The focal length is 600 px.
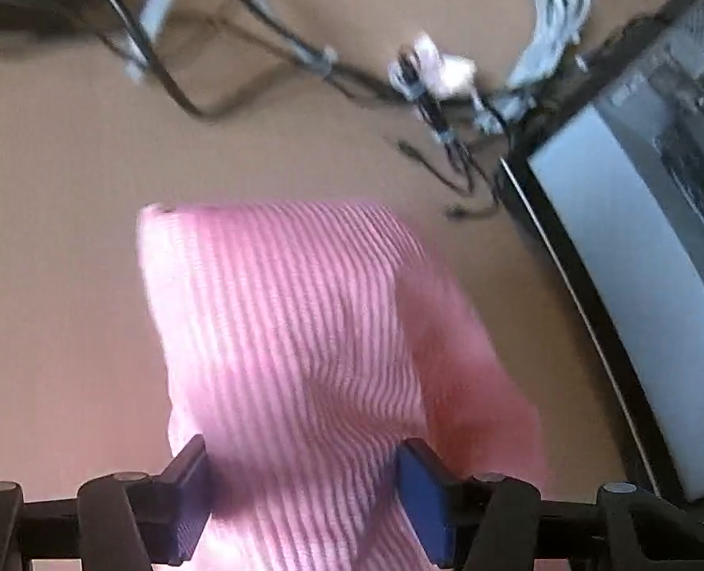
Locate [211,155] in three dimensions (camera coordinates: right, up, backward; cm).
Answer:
(-7.9, 7.4, -32.9)

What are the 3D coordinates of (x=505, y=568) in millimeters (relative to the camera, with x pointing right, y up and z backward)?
(21, -38, -73)

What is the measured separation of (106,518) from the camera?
0.083 metres

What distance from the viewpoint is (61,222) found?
24.6cm

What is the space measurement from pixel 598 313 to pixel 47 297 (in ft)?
1.277

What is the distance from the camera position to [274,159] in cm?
36.0

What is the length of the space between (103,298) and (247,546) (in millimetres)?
151

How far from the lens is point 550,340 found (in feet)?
1.455

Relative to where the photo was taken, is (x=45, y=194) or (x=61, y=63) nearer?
(x=45, y=194)

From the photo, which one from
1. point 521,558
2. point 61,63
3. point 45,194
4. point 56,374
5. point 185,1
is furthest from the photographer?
point 185,1

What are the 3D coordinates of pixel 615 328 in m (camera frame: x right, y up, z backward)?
(0.206, -0.032, -0.438)

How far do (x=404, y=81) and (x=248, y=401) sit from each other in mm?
386

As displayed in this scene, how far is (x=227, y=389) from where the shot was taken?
130mm

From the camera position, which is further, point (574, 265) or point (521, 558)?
point (574, 265)

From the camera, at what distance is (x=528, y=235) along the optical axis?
51.4 cm

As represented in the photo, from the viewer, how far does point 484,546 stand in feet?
0.258

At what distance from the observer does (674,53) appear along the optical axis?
436mm

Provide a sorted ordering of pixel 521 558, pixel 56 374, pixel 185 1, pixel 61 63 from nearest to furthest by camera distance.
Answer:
pixel 521 558 < pixel 56 374 < pixel 61 63 < pixel 185 1

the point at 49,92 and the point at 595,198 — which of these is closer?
the point at 49,92

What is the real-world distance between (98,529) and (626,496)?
0.087 metres

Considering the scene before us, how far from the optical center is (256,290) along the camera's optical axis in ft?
0.457

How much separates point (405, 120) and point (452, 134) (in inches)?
1.64

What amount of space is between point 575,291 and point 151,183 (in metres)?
0.332
